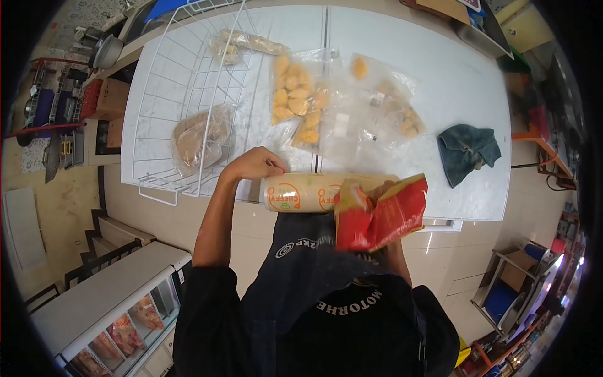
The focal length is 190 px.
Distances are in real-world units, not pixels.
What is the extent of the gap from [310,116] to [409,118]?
26.8 centimetres

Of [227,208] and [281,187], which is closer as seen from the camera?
[227,208]

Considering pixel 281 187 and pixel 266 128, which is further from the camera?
pixel 266 128

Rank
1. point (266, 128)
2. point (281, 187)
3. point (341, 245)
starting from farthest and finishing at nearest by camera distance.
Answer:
point (266, 128) → point (281, 187) → point (341, 245)

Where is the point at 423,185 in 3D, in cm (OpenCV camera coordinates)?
(21.1, -0.3, 27.4)

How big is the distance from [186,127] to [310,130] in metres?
0.324

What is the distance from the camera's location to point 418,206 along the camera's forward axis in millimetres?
273

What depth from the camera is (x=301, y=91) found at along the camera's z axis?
43.9 centimetres

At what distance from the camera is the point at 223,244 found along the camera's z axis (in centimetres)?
35.8

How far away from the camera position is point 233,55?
1.412ft

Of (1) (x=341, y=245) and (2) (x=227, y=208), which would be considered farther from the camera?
(2) (x=227, y=208)

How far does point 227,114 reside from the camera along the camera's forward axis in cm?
47.5

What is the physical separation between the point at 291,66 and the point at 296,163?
0.857 ft

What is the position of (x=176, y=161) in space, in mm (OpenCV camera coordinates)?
(-311, -65, 428)

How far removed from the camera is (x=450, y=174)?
0.446 metres

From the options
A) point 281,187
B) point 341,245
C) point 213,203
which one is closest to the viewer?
point 341,245

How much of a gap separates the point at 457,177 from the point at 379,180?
11.66 inches

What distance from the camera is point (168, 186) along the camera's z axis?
1.170ft

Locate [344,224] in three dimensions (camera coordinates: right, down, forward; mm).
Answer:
(69, 56, 278)

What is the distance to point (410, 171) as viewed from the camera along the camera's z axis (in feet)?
1.557

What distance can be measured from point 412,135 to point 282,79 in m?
0.370

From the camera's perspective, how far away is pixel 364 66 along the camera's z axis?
16.54 inches

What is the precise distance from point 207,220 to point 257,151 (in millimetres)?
175
